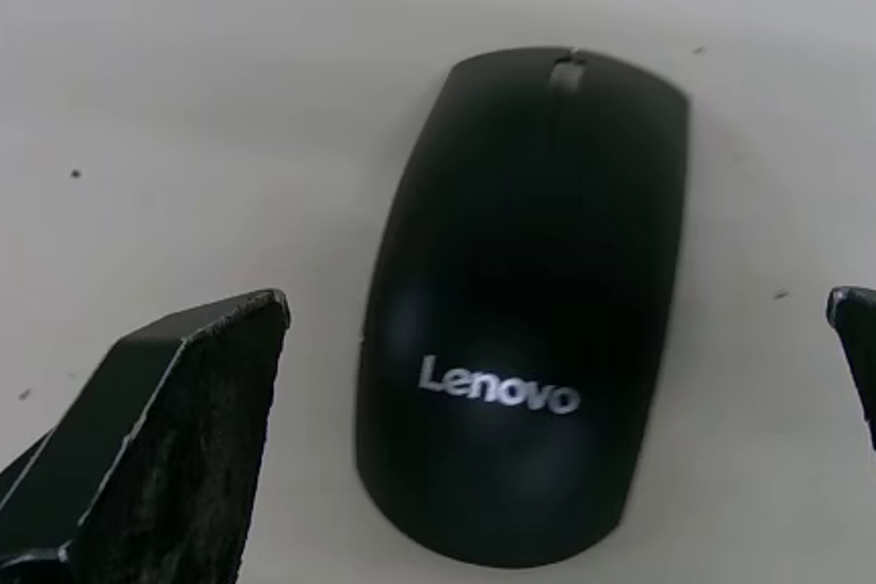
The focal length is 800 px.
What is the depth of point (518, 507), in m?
0.127
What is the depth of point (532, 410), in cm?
12.7
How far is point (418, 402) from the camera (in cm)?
13.0
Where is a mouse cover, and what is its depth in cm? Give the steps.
Location: (526, 331)
Edges: (371, 277), (666, 333)
Span in the image = √((666 − 371)² + (333 − 277)²) = 300 px
True span ≈ 5.3 cm
Distance = focal length × true span ÷ span in the image = 800 × 5.3 ÷ 300 = 14.1 cm
